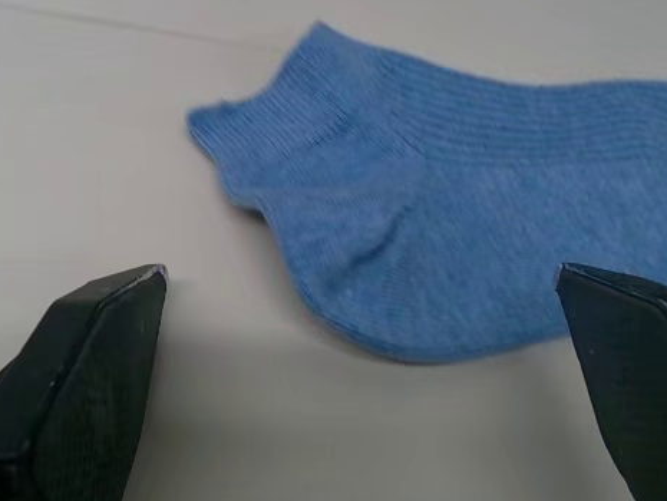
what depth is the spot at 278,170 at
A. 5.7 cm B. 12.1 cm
B. 12.1 cm
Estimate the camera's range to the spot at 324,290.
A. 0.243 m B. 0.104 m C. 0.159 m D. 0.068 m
B. 0.104 m
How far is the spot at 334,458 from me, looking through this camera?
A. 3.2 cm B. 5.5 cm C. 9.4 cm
C. 9.4 cm
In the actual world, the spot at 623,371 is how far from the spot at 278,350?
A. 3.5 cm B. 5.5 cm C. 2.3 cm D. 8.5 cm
B. 5.5 cm
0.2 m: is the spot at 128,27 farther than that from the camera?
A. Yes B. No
B. No
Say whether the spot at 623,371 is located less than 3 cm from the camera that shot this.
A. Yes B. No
B. No
